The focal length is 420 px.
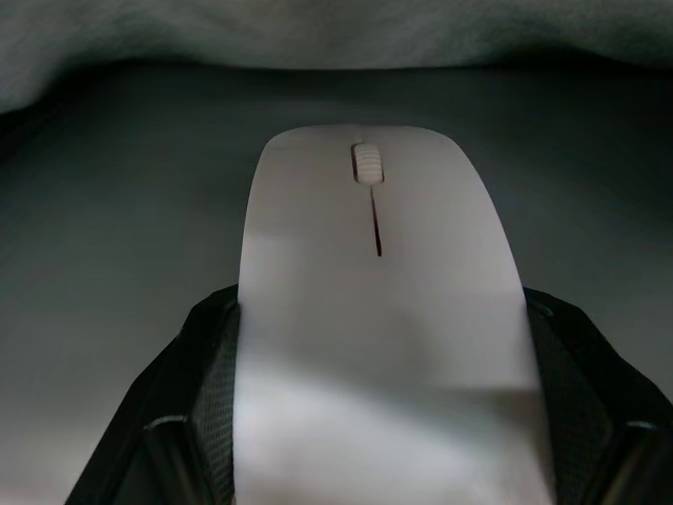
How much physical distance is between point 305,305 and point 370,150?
46mm

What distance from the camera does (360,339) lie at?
7.5 cm

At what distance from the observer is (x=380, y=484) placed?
6.7 centimetres

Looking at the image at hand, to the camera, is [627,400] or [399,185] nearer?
[627,400]

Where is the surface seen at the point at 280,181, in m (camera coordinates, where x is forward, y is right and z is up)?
(0.101, -0.014, 0.017)

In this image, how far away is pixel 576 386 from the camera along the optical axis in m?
0.07

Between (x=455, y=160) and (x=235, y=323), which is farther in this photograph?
(x=455, y=160)

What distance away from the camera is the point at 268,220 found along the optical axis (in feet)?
0.30

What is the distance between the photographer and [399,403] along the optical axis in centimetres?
7.0

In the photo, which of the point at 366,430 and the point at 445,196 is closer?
the point at 366,430

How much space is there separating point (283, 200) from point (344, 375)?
0.04 meters

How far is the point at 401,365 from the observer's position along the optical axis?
73 millimetres

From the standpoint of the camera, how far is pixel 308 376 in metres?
0.07

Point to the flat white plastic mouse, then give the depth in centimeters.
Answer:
(380, 315), 7.8 centimeters

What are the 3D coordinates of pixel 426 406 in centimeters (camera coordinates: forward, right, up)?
(7.0, 1.5, -2.7)

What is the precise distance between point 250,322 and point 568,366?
56 millimetres

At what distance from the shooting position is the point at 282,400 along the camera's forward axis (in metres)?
0.07
